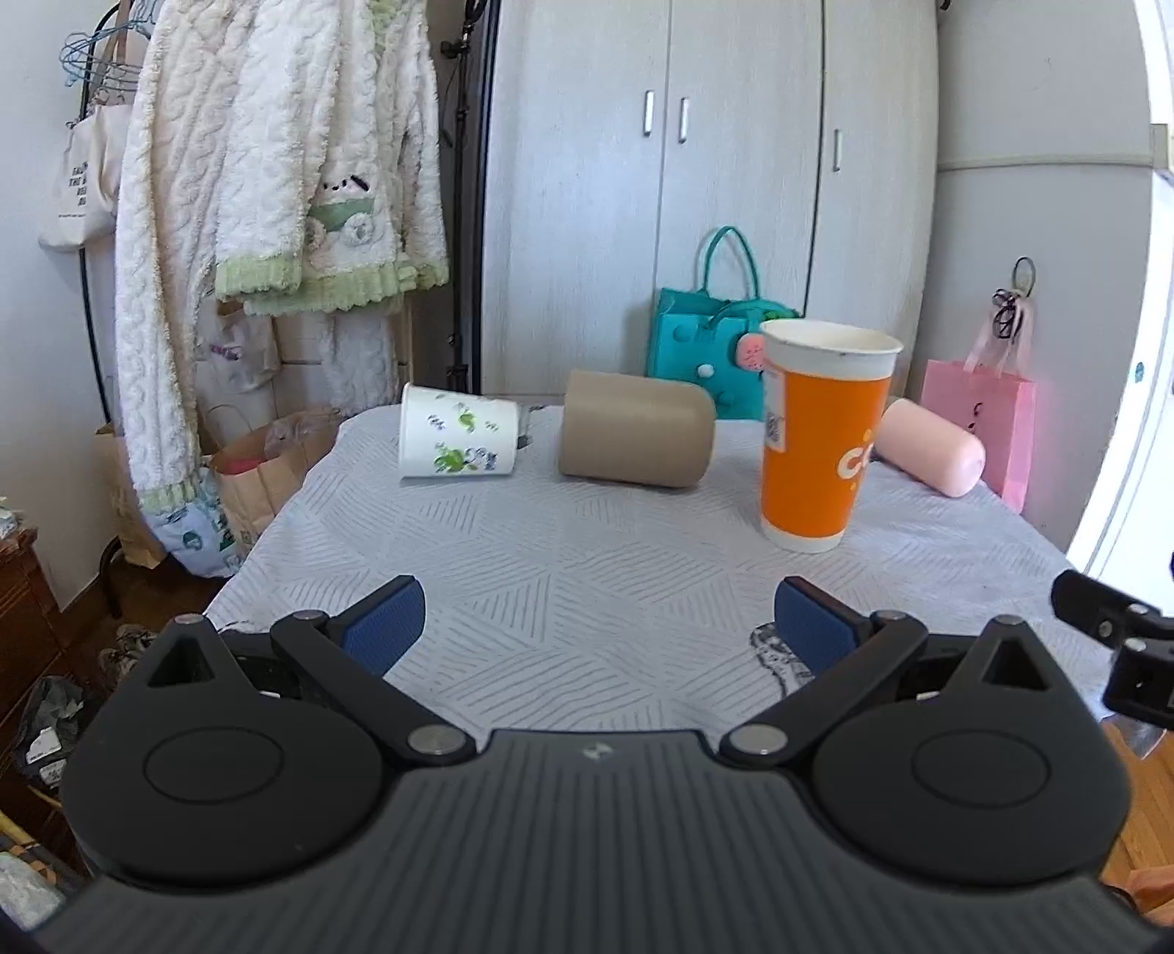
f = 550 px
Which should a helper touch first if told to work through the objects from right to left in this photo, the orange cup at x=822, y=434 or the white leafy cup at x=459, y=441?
the orange cup
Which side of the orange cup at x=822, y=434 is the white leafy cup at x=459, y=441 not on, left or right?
right
